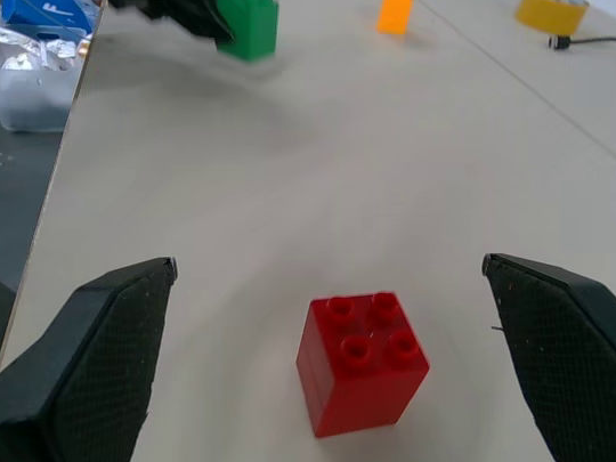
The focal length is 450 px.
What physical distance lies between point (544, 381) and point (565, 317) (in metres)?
0.014

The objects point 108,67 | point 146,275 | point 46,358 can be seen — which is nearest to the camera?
point 46,358

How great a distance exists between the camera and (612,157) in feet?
1.122

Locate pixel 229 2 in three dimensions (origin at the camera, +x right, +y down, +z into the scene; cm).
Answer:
(-5.2, -15.2, 29.9)

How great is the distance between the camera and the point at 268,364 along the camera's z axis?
6.71 inches

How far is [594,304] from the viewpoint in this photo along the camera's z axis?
7.0cm

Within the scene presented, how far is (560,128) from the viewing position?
367 millimetres

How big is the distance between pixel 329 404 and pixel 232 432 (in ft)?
0.122

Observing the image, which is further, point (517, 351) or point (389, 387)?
point (389, 387)

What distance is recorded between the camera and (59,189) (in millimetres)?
225

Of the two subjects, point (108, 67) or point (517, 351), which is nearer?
point (517, 351)

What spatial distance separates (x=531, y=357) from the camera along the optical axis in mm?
84

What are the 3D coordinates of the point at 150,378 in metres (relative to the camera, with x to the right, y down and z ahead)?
(-0.030, 0.028, 0.086)

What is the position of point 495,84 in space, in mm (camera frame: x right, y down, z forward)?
(174, -136, 415)

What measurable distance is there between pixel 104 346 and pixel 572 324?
73 mm

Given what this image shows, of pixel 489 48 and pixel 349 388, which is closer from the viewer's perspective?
pixel 349 388

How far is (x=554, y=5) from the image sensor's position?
22.71 inches

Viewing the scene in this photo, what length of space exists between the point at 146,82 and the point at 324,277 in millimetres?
207

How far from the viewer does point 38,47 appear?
133.6cm

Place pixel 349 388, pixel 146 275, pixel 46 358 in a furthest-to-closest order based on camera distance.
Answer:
pixel 349 388
pixel 146 275
pixel 46 358

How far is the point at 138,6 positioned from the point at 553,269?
31.9 centimetres

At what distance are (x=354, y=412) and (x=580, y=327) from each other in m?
0.091

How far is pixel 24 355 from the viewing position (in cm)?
6.1
